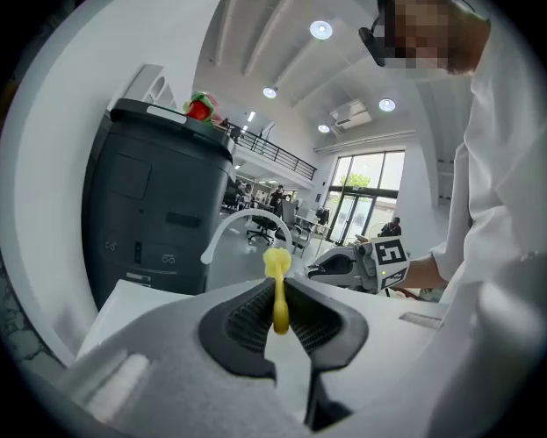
Note to self: check how much farther the point at (390, 204) is from the camera than the point at (380, 267).
Answer: Close to 3.37 metres.
What's the camera's distance to the point at (284, 153)?
Answer: Somewhere near 5.58 metres.
whats closer to the camera the point at (334, 123) or the point at (283, 229)
Answer: The point at (283, 229), it seems.
Now determine: the point at (220, 142) or the point at (332, 175), which is farther from the camera?
Answer: The point at (332, 175), I'd say.
I'd like to know the distance between the point at (332, 175) and the point at (220, 142).
Answer: It comes to 6.41 metres.
Estimate the true distance between the point at (334, 123) and the point at (380, 267).
Answer: Roughly 6.46 metres.
